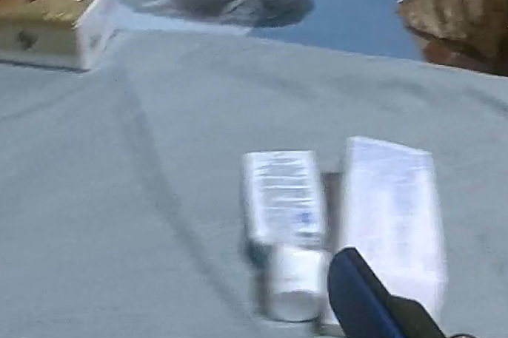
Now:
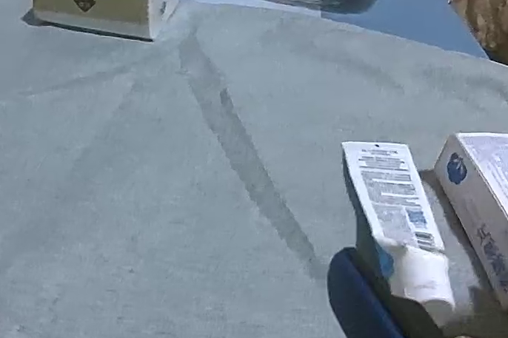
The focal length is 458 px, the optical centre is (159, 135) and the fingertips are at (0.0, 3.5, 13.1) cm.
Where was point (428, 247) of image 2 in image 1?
[307, 244]
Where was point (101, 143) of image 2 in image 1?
[37, 168]
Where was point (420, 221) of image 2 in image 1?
[306, 221]
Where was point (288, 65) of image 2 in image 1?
[204, 85]
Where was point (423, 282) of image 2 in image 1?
[288, 276]
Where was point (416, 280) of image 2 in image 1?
[282, 275]
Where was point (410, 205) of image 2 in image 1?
[301, 208]
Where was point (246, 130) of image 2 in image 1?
[157, 149]
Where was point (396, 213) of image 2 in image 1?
[283, 215]
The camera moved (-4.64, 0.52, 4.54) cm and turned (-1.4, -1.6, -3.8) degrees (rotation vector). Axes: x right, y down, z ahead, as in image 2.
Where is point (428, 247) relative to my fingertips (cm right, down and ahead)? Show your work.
Match in image 1: (307, 244)
Lens distortion: too large to triangulate
Depth by eye: about 19.3 cm
Right of the camera: about 13.3 cm
Down from the camera: about 5.6 cm
Offset = (right, down, depth) - fingertips = (13.3, 5.6, 19.3) - (0.0, 3.5, 13.1) = (13.3, 2.1, 6.2) cm
Is that point where the fingertips would close? no
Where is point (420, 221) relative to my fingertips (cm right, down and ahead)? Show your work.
Match in image 1: (306, 221)
Lens distortion: too large to triangulate
Depth by eye: about 20.9 cm
Right of the camera: about 13.7 cm
Down from the camera: about 4.5 cm
Offset = (right, down, depth) - fingertips = (13.7, 4.5, 20.9) - (0.0, 3.5, 13.1) = (13.7, 1.0, 7.8) cm
Is that point where the fingertips would close? no
